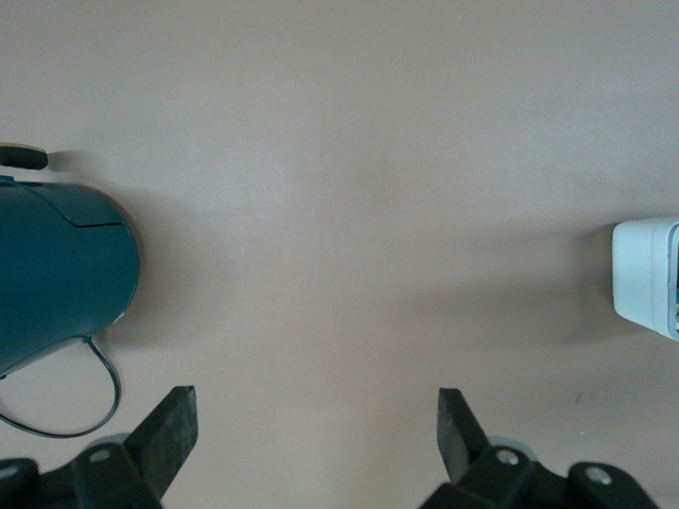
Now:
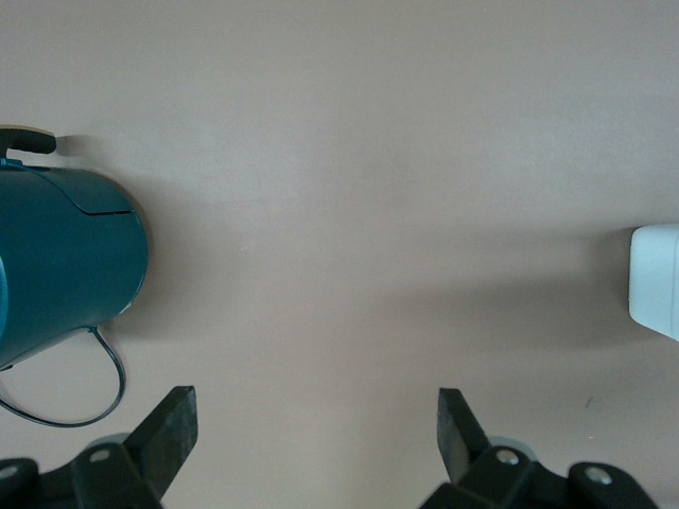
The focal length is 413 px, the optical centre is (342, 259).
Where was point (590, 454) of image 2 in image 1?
[582, 451]
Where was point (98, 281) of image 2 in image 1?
[89, 291]
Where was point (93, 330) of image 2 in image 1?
[88, 340]
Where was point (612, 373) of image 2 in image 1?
[600, 368]
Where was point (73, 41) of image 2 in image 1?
[62, 61]
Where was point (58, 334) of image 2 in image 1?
[51, 344]
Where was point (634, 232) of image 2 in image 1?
[615, 228]
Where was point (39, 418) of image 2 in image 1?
[36, 429]
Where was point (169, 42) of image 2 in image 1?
[155, 59]
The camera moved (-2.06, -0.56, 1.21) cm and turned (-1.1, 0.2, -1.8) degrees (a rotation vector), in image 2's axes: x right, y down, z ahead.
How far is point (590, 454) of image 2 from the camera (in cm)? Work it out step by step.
Match in image 1: (582, 451)
Lens distortion: small
Corrected for the turn = (582, 451) rotated by (1.1, -0.2, 1.8) degrees = (572, 448)
Disparity in x = 572 - 590 = -18 px
Pixels from centre = 572 - 342 = 230 px
Depth = (focal length · move right - pixels from centre · move ahead) / disparity = (413 · (-2.06) - 230 · 1.21) / (-18) = (-850.78 - 278.3) / (-18) = -1129.08 / (-18) = 62.7 cm
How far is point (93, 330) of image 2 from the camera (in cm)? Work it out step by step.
Match in image 1: (88, 340)
Lens distortion: small
Corrected for the turn = (88, 340) rotated by (1.1, -0.2, 1.8) degrees = (85, 324)
Disparity in x = 85 - 93 = -8 px, too small to triangulate
Depth ≈ 61.1 cm
